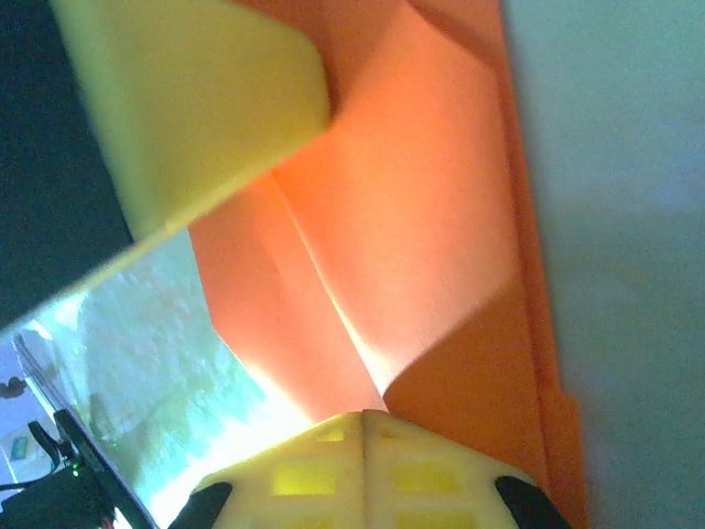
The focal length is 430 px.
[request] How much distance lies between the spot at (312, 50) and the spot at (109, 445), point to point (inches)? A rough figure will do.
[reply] 14 inches
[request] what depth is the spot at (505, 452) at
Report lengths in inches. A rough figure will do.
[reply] 3 inches
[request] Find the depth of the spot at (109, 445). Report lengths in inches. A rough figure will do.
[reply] 13 inches
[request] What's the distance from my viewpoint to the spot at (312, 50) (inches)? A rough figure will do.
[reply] 3 inches
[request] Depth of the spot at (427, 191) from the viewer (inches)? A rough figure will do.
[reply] 3 inches
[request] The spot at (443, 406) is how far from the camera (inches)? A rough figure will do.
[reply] 3 inches
